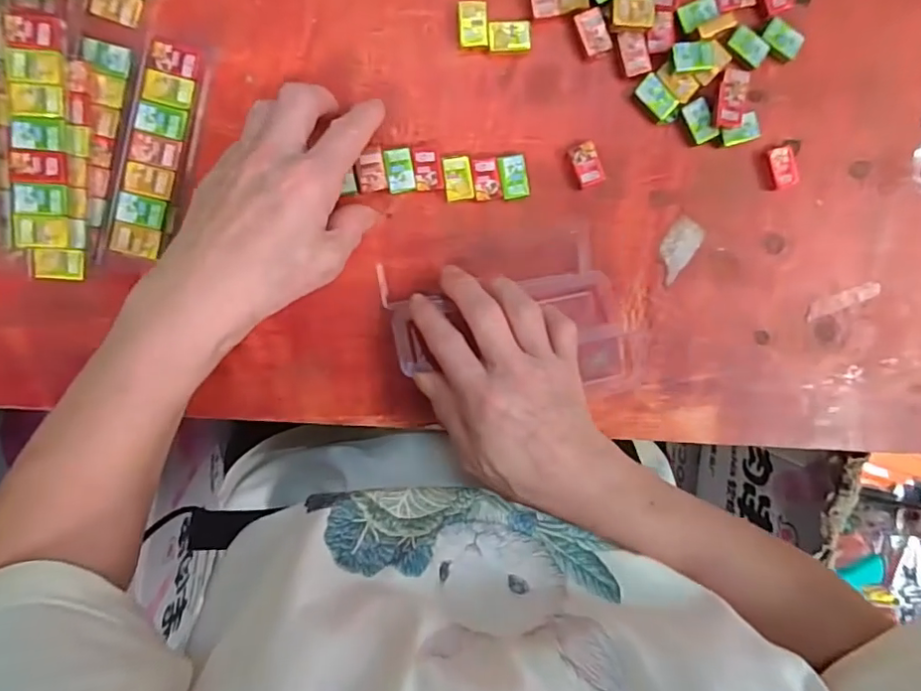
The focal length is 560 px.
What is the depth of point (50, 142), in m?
0.297
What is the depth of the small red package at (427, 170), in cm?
34.3
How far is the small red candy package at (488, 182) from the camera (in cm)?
34.7
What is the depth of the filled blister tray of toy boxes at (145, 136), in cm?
32.0
